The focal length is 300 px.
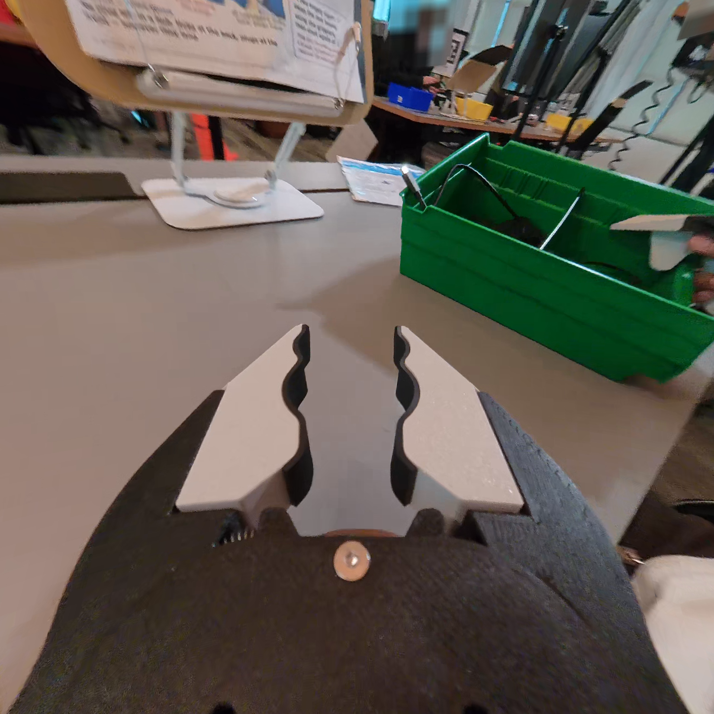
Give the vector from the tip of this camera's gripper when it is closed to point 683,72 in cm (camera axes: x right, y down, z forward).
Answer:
(138.8, -119.4, 112.0)

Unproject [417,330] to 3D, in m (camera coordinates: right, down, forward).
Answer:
(0.063, -0.028, 0.310)

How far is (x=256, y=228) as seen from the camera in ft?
1.337

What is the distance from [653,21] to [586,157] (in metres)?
2.464

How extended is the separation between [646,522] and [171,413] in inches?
16.13

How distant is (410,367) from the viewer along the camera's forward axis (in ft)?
0.340

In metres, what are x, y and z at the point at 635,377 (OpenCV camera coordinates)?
(0.293, 0.021, 0.315)

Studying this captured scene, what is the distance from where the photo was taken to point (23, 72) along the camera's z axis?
111.0 cm

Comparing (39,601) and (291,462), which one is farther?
(39,601)

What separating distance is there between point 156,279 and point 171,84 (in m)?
0.171

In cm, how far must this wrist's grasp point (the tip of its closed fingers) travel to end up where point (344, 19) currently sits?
42.1

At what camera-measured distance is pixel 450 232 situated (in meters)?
0.296

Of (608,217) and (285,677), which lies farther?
(608,217)

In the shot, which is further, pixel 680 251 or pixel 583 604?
pixel 680 251

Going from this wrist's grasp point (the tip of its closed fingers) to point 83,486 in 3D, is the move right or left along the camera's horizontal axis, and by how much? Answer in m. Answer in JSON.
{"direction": "left", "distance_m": 0.147}

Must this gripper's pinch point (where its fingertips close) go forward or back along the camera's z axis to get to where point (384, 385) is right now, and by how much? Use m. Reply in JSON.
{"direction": "forward", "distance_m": 0.096}

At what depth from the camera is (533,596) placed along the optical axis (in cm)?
4.6

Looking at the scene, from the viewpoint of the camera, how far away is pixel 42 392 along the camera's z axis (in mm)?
193

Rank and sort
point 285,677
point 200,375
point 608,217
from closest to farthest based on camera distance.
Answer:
point 285,677, point 200,375, point 608,217

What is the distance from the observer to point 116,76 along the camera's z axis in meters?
0.255

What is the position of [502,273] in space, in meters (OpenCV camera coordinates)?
(0.143, -0.082, 0.295)

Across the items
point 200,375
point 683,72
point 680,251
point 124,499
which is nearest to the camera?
point 124,499

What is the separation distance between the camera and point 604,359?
0.289 meters

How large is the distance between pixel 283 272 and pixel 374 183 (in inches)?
16.71

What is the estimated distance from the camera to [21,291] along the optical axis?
25.1 cm

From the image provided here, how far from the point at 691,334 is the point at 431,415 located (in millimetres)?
280

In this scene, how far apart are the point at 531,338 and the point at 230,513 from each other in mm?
347
